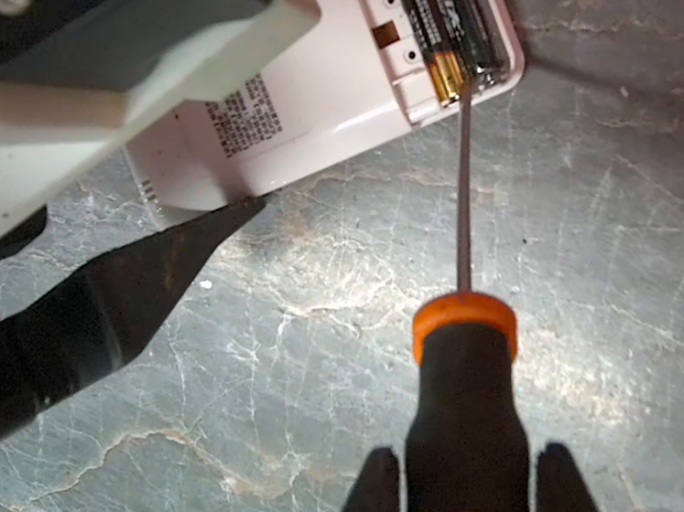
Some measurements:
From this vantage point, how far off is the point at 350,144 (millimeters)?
182 mm.
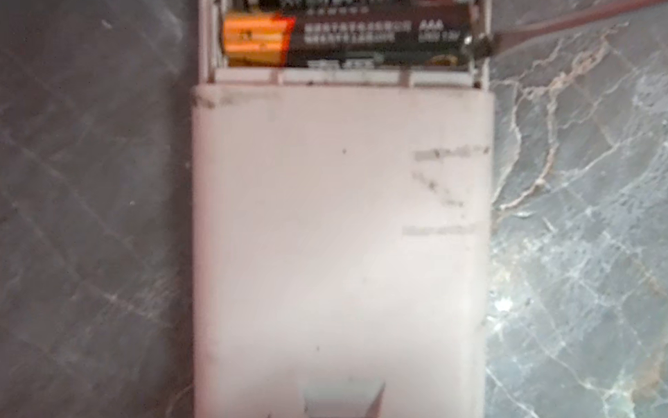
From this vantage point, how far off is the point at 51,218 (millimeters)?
93 mm.
